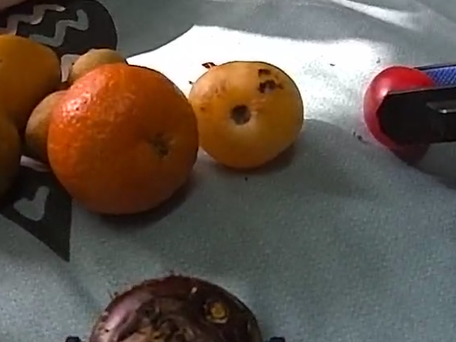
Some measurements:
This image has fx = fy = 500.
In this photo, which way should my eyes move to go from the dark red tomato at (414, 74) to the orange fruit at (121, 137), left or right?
left
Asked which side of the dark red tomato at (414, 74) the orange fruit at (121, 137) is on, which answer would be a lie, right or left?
right
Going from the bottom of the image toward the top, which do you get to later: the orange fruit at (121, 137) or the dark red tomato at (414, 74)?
the dark red tomato
